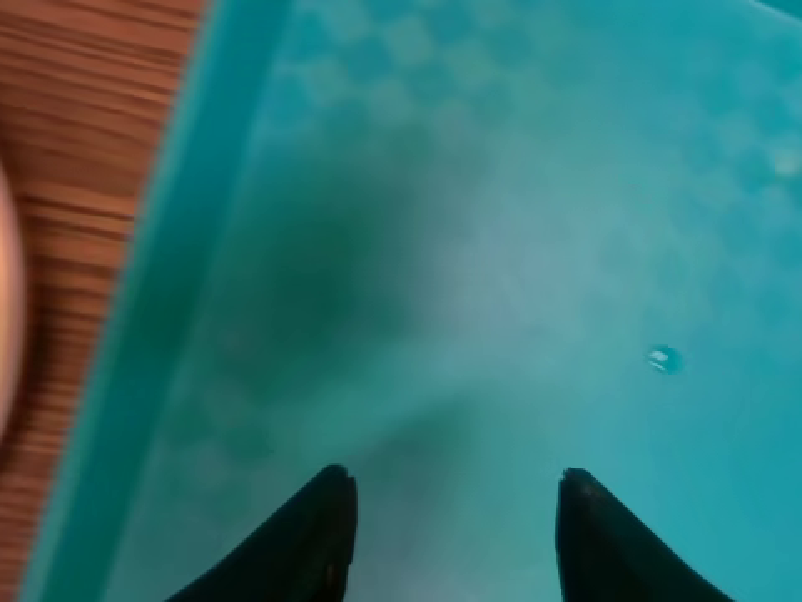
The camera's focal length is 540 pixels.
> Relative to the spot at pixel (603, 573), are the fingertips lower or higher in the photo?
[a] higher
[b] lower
a
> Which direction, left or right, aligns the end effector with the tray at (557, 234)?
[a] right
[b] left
a
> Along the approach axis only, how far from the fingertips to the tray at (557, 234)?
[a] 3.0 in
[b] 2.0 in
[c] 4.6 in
a
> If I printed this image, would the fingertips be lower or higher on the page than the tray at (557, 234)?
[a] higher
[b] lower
b
